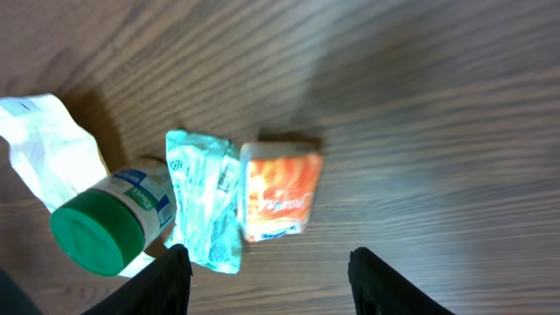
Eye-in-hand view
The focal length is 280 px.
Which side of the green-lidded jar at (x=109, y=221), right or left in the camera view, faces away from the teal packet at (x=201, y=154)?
Left.
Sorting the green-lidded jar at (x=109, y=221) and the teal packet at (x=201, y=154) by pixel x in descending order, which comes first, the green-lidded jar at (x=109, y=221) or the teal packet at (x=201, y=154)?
The teal packet.
